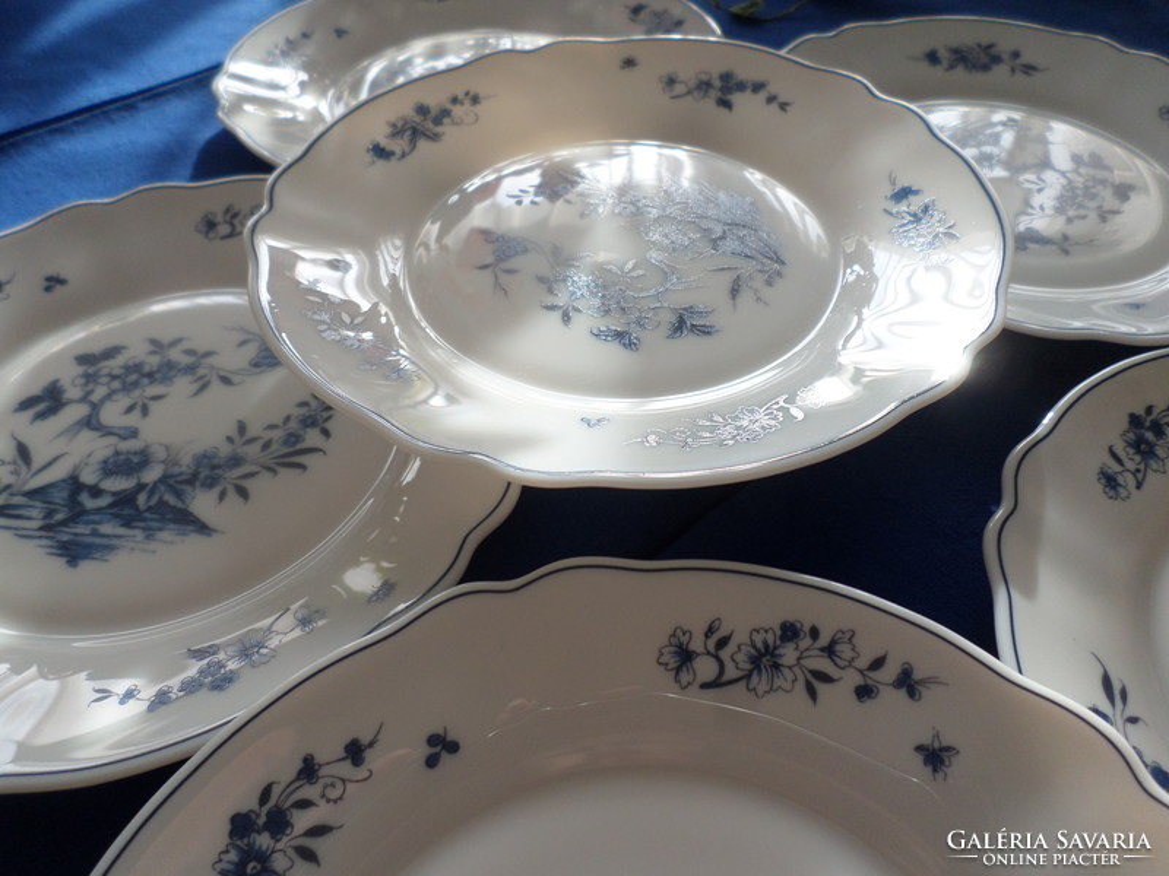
**Camera distance of the milk glass plate seen at (631, 260), in m? No need to be exact. Number only.**
0.42

**Say which is nearer to the lens: the spot at (988, 399) or the spot at (646, 390).**
spot at (646, 390)

**Tell me which of the spot at (556, 640) and the spot at (782, 502) is more distant from the lens.**
spot at (782, 502)

**Between the milk glass plate seen at (631, 260) and the spot at (782, 502), how far is it, in m? No need to be exact. Number only.**
0.09

